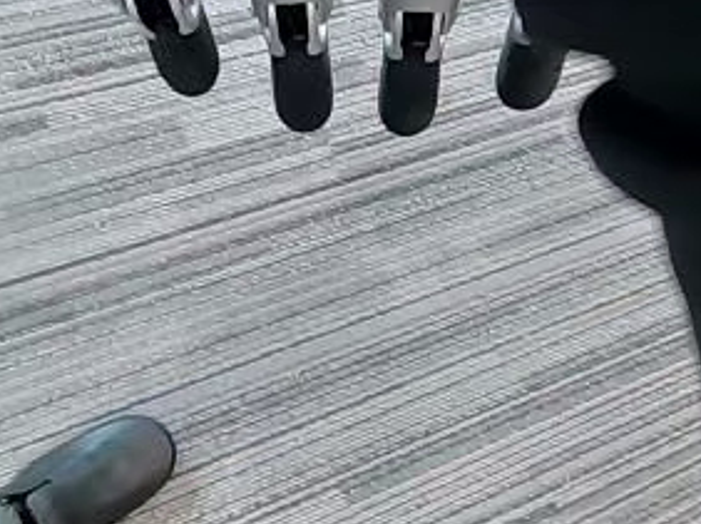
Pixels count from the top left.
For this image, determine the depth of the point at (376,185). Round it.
0.61 meters

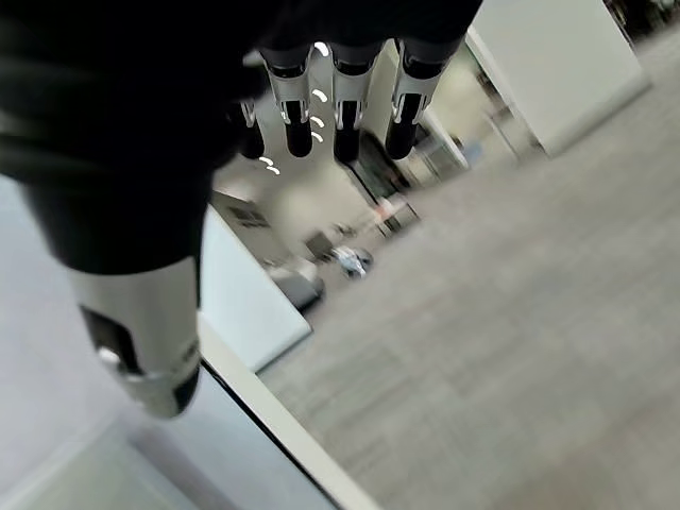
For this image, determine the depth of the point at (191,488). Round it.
0.50 meters

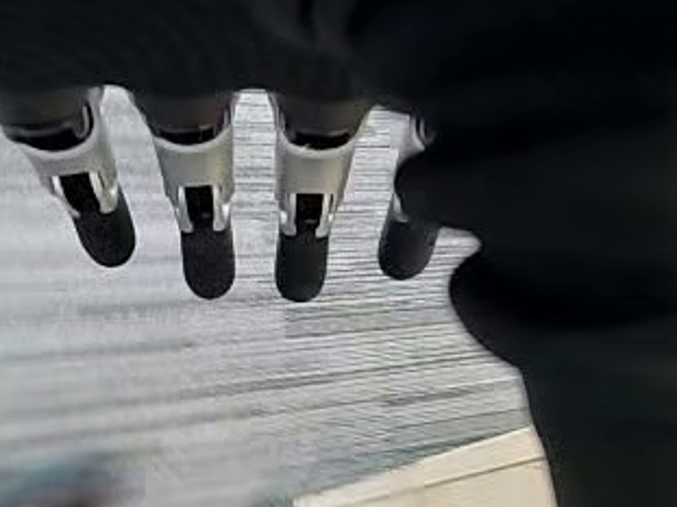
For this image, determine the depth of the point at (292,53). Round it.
0.09 meters

